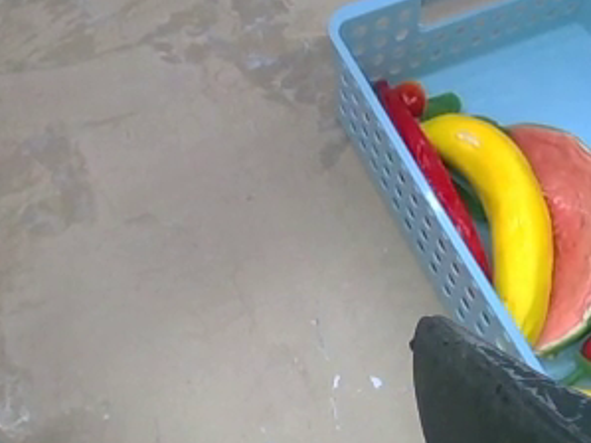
How far does the spot at pixel x=376, y=204 lie from the point of view of this shot?
0.485m.

Which object, the spot at pixel x=311, y=88 or the watermelon slice seen at x=588, y=200, has more distance to the camera?
The spot at pixel x=311, y=88.

How far does the spot at pixel x=437, y=267 lie from the point of view of this shot?
0.433m.

what depth is the spot at pixel x=250, y=374 at
0.433m.

depth from camera for the spot at pixel x=588, y=204
0.447m.

What is the distance between the camera and the spot at pixel x=340, y=404?
0.427m.

From the watermelon slice seen at x=588, y=200, how far is the spot at pixel x=435, y=212?
0.111m.

How far apart, point to point, are the spot at pixel x=376, y=204 and the spot at pixel x=250, y=374?
0.133m.

